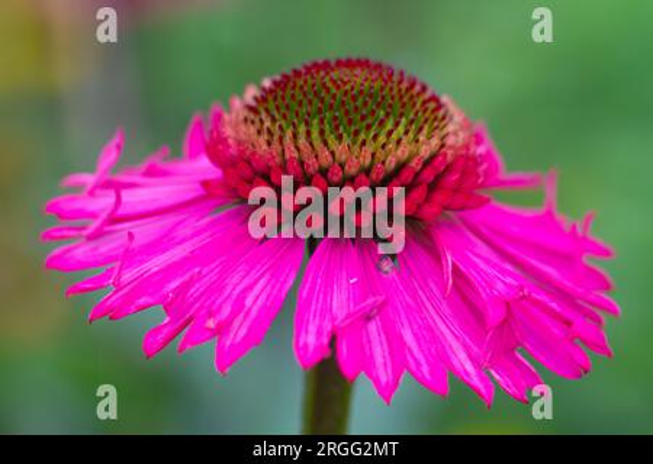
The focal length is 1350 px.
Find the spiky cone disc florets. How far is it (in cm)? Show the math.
Position in the image: (353, 135)
Opposite edges: (214, 129), (481, 158)
Size in pixels = sqrt((481 - 214)^2 + (158 - 129)^2) = 269 px
Physical size: about 3.9 cm
Distance from the camera = focal length * physical size / size in pixels = 1350 * 3.9 / 269 = 19.6 cm
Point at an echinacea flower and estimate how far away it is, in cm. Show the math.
Position in the image: (344, 286)
Opposite edges: (48, 203), (610, 286)
Size in pixels = sqrt((610 - 48)^2 + (286 - 203)^2) = 568 px
Physical size: about 8.0 cm
Distance from the camera = focal length * physical size / size in pixels = 1350 * 8.0 / 568 = 19.0 cm
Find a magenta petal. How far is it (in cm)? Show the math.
Position in the image: (259, 297)
Opposite edges: (221, 371), (289, 239)
Size in pixels = sqrt((289 - 221)^2 + (371 - 239)^2) = 148 px
Physical size: about 2.0 cm
Distance from the camera = focal length * physical size / size in pixels = 1350 * 2.0 / 148 = 18.2 cm
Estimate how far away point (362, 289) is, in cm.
18.0
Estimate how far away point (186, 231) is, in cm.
19.5
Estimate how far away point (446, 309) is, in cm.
18.1
